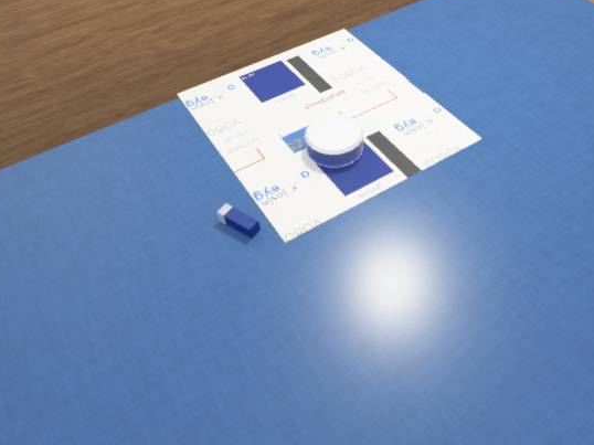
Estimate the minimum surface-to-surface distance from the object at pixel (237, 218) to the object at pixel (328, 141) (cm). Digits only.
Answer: 14
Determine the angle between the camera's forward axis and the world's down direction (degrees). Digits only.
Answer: 38
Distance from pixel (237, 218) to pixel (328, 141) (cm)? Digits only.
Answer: 17
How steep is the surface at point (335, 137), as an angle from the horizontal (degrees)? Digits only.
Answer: 0
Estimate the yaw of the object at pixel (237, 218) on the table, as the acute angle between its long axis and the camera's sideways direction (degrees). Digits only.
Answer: 36
